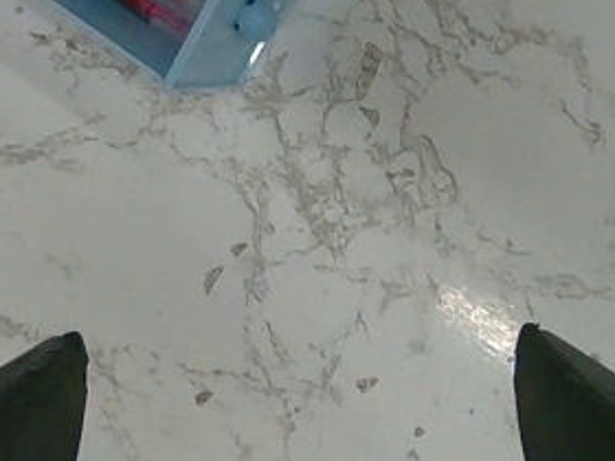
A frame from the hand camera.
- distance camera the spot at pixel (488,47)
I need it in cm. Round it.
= 38
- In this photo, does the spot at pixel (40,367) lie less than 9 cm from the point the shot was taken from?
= No.
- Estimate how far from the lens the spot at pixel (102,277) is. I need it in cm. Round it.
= 45
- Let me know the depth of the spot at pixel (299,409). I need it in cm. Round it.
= 43
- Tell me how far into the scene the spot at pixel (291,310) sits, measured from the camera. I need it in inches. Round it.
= 17
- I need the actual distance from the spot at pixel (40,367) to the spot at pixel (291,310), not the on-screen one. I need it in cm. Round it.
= 30
